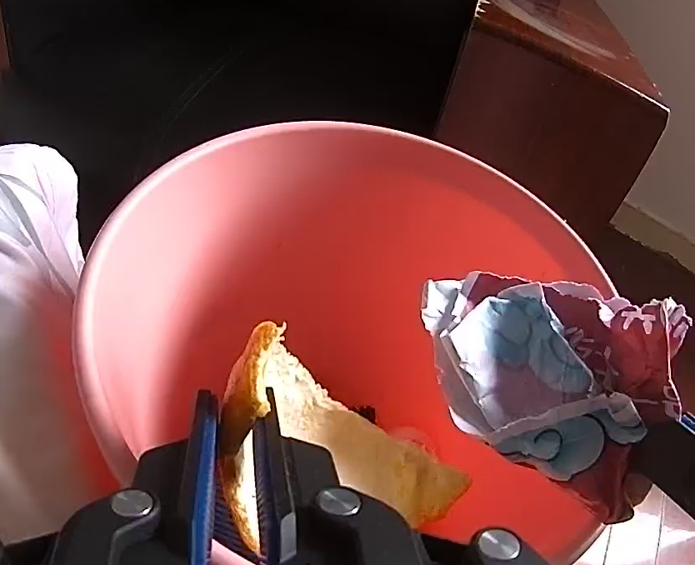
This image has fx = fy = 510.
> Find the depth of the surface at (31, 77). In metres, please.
Somewhere near 0.526 m.
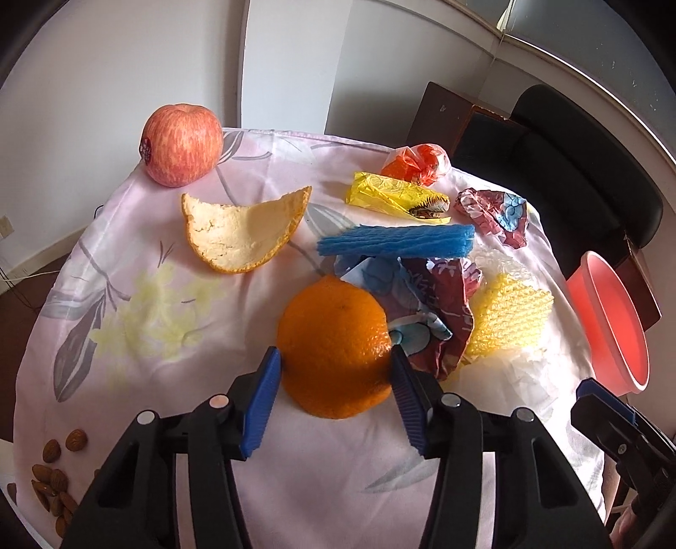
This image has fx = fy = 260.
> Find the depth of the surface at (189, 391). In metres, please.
Somewhere near 0.114 m.
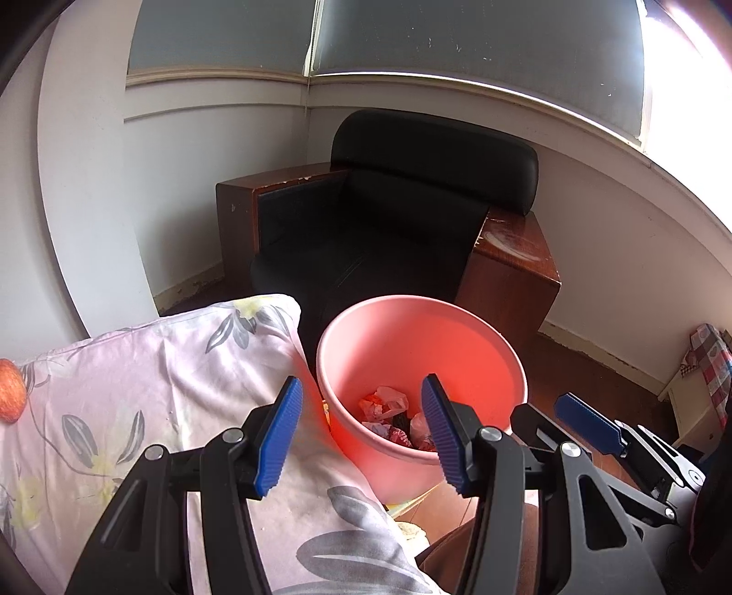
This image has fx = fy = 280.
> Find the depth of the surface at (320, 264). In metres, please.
Somewhere near 0.729 m.
